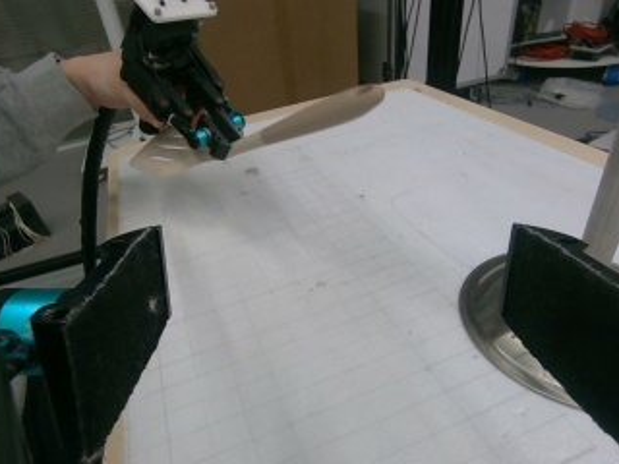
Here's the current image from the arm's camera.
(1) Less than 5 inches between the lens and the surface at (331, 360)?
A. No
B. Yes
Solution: A
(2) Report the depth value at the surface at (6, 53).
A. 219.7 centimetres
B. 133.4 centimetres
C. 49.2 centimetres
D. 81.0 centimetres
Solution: A
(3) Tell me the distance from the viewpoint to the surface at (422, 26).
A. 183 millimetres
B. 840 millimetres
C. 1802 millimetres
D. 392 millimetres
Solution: C
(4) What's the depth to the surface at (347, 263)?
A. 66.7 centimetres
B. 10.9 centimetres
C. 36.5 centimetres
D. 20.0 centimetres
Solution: C
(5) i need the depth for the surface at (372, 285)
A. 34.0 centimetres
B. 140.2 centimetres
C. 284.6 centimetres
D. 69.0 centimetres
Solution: A
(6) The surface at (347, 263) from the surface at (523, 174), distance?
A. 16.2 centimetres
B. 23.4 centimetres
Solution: B
